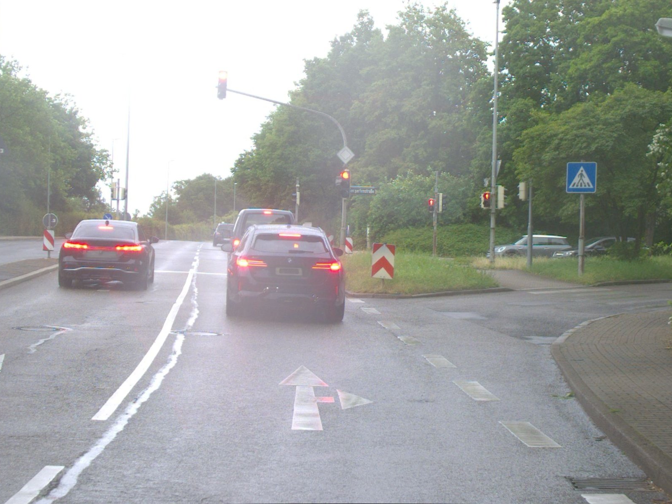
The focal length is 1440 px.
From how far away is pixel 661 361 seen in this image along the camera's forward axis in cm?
1716

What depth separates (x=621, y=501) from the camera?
8319mm

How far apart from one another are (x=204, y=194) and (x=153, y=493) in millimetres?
13845

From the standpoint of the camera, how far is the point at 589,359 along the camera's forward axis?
57.5 feet

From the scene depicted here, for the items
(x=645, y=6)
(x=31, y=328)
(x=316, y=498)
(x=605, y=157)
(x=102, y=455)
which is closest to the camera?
(x=316, y=498)

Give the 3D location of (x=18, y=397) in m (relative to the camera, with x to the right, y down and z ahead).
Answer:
(-2.73, 1.24, 12.39)

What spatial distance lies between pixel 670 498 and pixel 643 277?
32010 mm

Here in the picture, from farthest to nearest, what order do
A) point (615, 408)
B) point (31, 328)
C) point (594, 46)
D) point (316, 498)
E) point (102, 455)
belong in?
point (594, 46)
point (31, 328)
point (615, 408)
point (102, 455)
point (316, 498)

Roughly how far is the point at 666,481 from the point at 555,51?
2623 inches

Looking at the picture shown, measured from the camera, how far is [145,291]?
29536 millimetres

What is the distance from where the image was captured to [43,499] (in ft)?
26.7

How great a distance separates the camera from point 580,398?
13.7m

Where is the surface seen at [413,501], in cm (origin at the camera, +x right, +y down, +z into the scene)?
(45, 144, 834)

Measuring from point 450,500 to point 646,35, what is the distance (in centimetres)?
6069

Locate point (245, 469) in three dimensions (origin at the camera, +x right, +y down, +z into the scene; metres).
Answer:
(-0.59, 1.40, 9.36)

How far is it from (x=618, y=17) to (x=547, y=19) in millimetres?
7886

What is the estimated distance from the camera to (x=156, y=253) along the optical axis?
29.7 meters

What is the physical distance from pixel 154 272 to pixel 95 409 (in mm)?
17596

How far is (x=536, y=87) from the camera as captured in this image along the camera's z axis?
2958 inches

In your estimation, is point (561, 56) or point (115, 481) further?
point (561, 56)

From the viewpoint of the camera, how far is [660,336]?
832 inches

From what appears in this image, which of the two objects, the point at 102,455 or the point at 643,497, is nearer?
the point at 643,497
